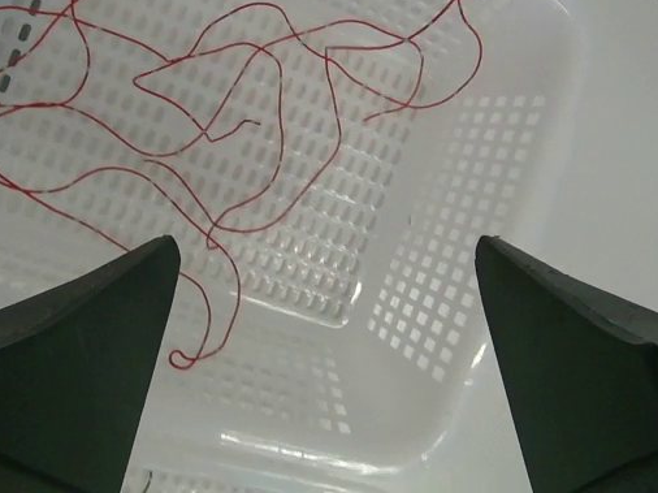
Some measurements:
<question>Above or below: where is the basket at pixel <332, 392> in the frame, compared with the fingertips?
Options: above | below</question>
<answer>below</answer>
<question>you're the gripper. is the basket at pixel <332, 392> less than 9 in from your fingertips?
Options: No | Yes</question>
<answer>Yes</answer>
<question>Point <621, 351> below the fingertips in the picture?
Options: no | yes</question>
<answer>yes</answer>
